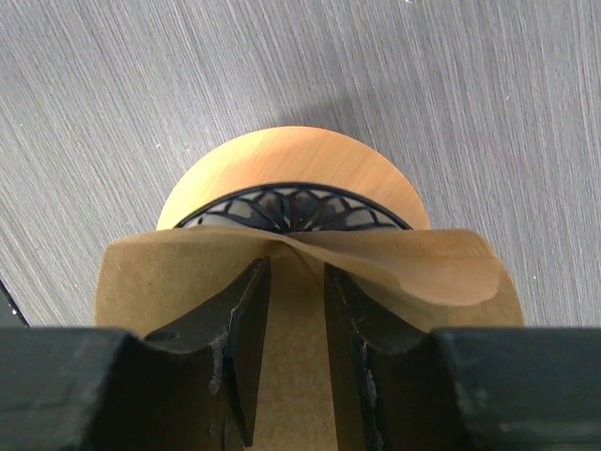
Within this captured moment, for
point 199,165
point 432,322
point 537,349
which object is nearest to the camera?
point 537,349

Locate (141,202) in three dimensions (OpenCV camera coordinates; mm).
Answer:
(-128, -18, 291)

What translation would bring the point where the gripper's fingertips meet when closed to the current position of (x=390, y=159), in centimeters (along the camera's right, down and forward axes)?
(7.1, -6.9, 13.5)

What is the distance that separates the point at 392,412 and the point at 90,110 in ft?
0.978

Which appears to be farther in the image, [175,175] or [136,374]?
[175,175]

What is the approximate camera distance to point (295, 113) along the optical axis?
0.273 metres

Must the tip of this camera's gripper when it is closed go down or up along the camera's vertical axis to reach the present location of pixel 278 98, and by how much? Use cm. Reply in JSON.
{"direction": "up", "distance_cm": 11.1}

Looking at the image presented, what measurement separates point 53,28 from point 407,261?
0.950ft

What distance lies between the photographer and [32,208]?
0.291 metres

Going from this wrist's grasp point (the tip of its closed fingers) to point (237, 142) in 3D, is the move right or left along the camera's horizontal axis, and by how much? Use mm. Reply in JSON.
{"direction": "left", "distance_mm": 22}

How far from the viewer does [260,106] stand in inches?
10.70

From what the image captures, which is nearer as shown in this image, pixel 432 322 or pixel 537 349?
pixel 537 349

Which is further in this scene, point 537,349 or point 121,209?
point 121,209

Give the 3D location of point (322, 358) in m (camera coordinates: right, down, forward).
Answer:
(0.008, 0.053, 0.145)

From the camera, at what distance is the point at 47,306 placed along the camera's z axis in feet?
1.038

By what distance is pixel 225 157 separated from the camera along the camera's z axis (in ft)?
0.465

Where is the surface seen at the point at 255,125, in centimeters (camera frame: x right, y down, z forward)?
(-3.5, -7.5, 27.6)

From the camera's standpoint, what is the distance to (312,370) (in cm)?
14.3

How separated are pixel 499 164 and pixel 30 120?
0.360 metres

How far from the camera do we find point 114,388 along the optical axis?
0.034m

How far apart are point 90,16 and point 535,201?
14.26 inches

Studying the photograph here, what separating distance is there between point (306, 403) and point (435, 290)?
2.66 inches

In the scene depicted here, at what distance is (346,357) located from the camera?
0.254 feet

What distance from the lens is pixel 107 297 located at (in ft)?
0.390

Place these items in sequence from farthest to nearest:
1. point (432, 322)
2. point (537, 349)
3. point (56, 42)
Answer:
point (56, 42), point (432, 322), point (537, 349)

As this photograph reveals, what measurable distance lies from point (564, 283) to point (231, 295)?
0.330 metres

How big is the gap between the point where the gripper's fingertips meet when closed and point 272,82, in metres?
0.170
